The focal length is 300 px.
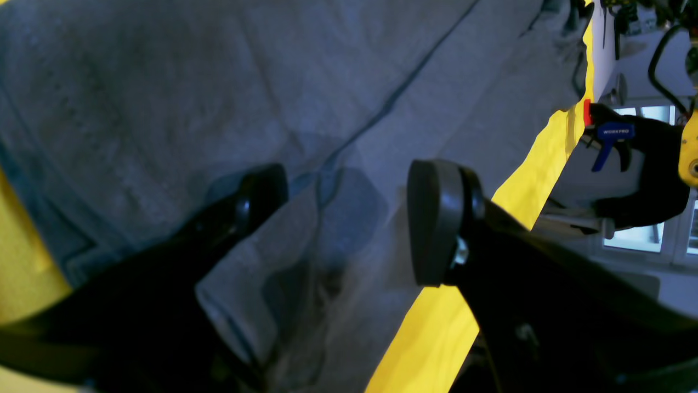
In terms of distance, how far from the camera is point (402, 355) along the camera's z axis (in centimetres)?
20.3

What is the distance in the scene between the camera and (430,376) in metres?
0.232

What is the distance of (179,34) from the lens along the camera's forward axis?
8.9 cm

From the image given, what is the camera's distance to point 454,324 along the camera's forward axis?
0.255 meters

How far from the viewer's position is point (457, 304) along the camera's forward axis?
257mm

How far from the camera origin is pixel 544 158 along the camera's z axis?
0.411 metres
